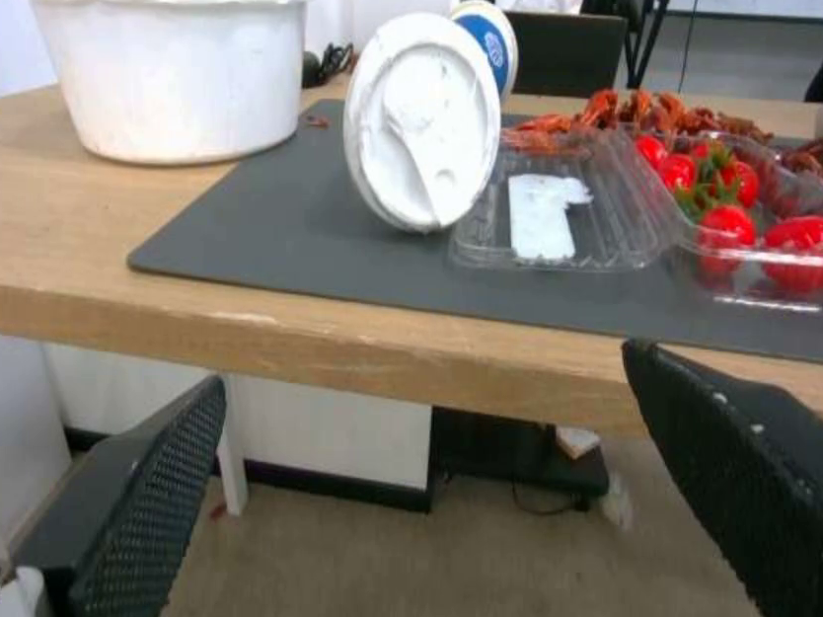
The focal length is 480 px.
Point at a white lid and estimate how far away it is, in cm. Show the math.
Location: (421, 107)
Opposite edges: (344, 118), (500, 126)
Size in pixels = √((500 - 344)² + (126 - 118)²) = 156 px
Physical size ≈ 8.5 cm
Depth = focal length × physical size / size in pixels = 480 × 8.5 / 156 = 26.2 cm
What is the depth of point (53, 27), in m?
0.340
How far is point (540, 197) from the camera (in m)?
0.321
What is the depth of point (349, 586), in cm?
97.2
